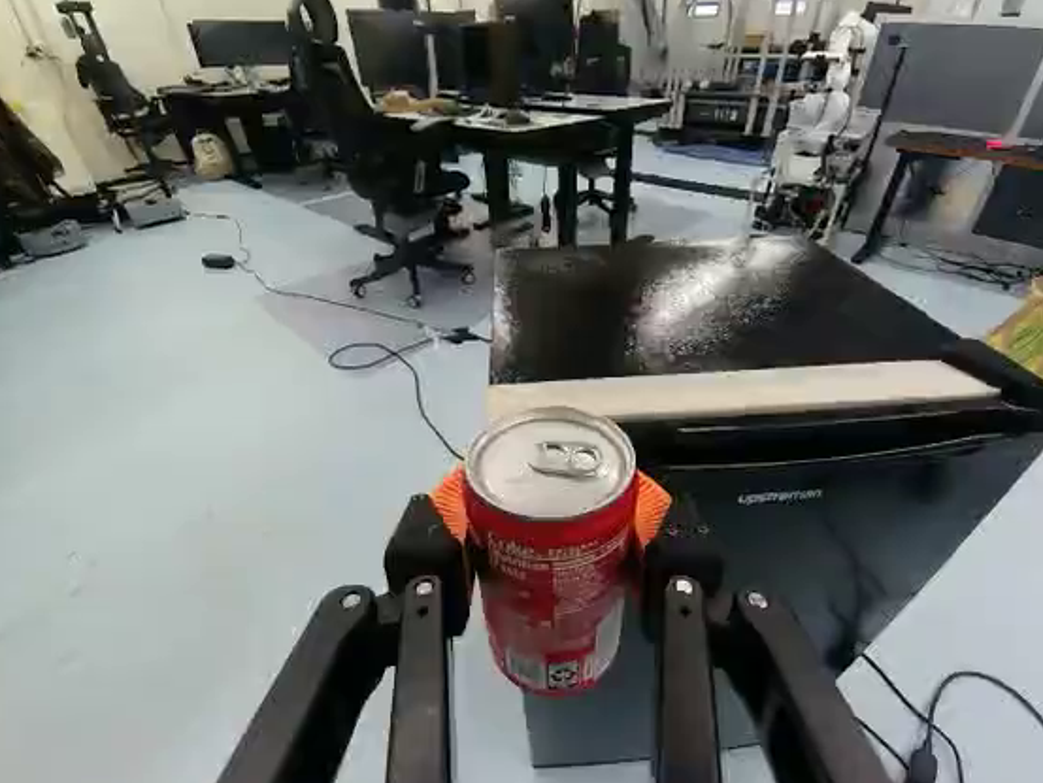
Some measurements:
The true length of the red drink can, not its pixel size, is 10.8 cm.
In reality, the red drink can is 4.4 cm wide.
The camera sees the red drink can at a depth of 13.9 cm.
